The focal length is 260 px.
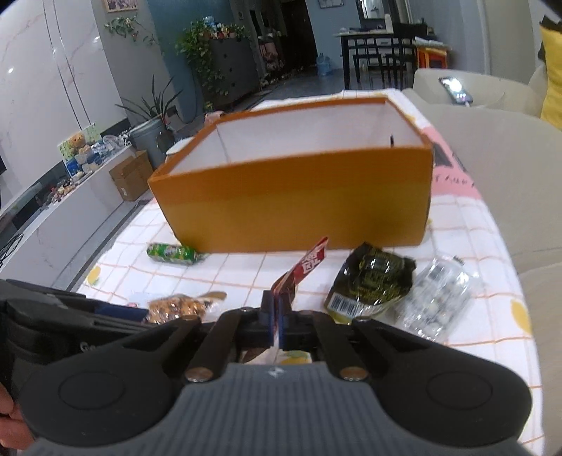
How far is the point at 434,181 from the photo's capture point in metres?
0.337

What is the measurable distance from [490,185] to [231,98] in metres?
3.174

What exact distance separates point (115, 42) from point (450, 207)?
8.457ft

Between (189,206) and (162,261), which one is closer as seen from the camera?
(189,206)

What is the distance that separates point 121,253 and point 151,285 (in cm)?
12.1

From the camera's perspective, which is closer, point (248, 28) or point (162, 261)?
point (162, 261)

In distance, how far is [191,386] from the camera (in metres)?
0.050

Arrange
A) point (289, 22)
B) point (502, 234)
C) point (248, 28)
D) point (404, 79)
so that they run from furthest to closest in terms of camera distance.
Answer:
point (289, 22) > point (248, 28) > point (404, 79) > point (502, 234)

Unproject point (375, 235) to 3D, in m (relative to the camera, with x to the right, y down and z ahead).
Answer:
(0.101, -0.002, 0.261)

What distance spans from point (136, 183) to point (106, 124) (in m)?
0.677

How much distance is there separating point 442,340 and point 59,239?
1.707 metres

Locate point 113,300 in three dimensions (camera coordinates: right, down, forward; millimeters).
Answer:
(-218, 84, 295)

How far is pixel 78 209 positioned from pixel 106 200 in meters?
0.240

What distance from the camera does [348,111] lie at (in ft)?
1.209

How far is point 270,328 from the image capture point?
9.0 centimetres

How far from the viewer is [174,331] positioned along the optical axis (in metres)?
0.079

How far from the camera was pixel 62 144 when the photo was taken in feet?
4.113

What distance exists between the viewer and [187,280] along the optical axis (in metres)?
0.300

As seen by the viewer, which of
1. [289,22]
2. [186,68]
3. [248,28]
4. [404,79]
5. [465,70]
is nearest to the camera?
[465,70]

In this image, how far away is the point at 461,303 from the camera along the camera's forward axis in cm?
18.4

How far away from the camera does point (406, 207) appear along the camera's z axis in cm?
23.1

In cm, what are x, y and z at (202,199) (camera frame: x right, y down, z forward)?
(-7.9, -4.0, 26.9)
